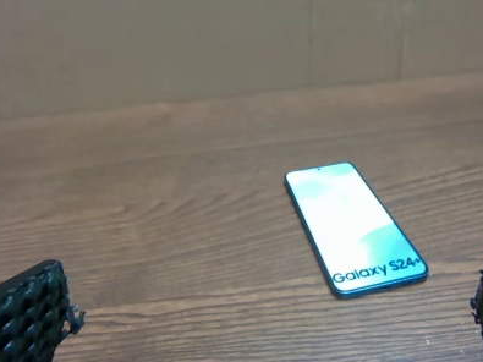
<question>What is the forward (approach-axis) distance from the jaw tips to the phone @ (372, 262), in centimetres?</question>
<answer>roughly 16.1 centimeters</answer>
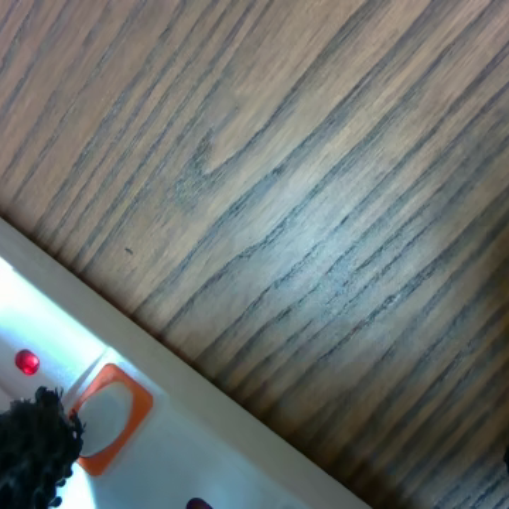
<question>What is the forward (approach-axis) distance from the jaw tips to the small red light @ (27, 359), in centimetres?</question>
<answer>roughly 1.7 centimeters</answer>
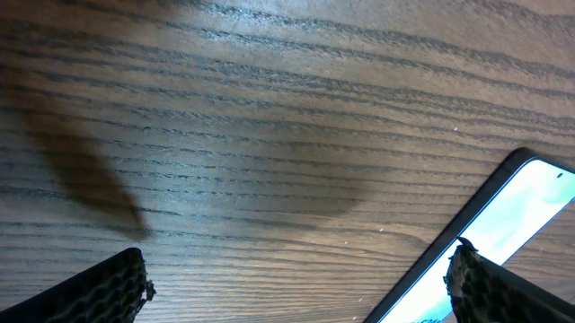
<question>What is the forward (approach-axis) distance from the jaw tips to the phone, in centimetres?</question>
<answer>roughly 6.2 centimeters</answer>
